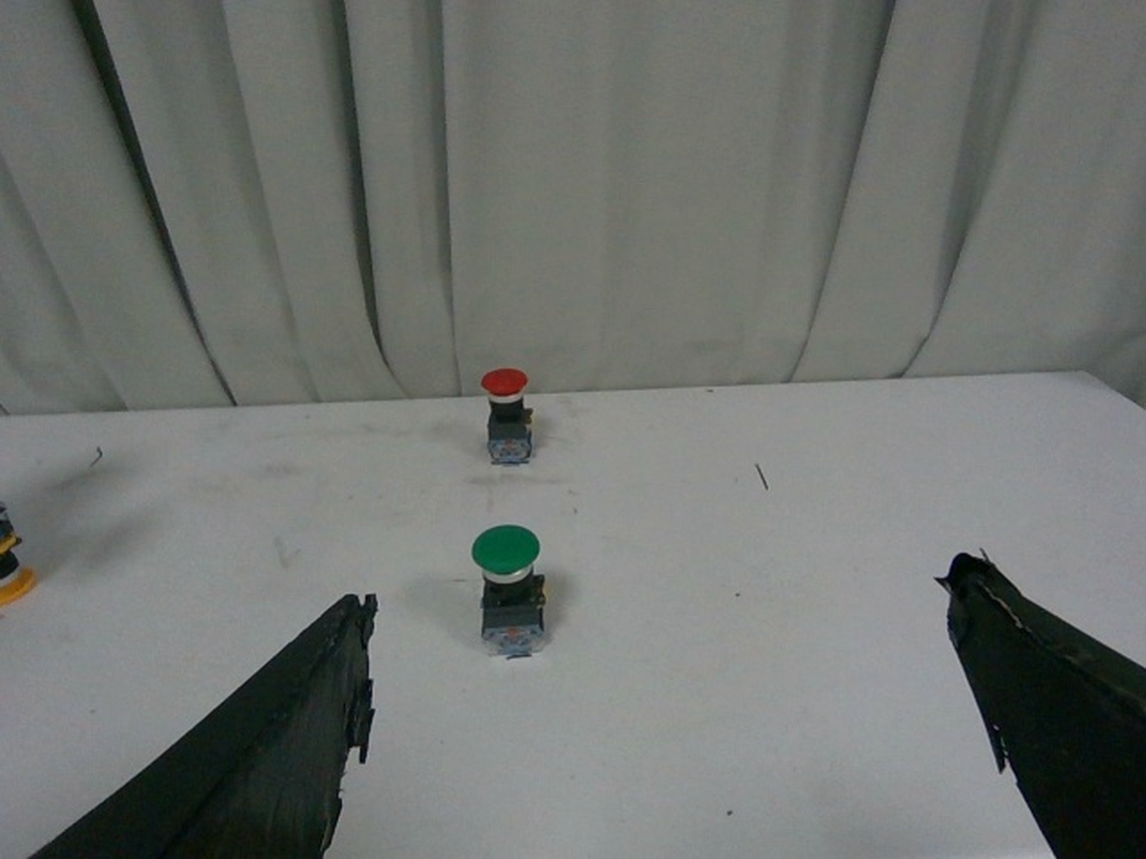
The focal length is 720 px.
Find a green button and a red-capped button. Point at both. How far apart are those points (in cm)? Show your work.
Green button: pixel (507, 550), depth ≈ 39.5 cm
Red-capped button: pixel (504, 383), depth ≈ 57.5 cm
Offset across the image ≈ 10.8 cm
Depth offset = 57.5 − 39.5 = 18.0 cm
Straight-line distance = √(offset across the image² + depth offset²) = √(10.8² + 18.0²) = 21.0 cm
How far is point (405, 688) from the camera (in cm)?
40.7
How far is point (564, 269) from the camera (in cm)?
62.9
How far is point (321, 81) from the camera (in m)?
0.527
